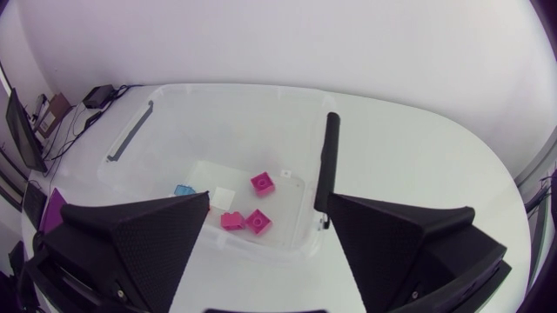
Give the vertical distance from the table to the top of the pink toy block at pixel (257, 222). 2.9cm
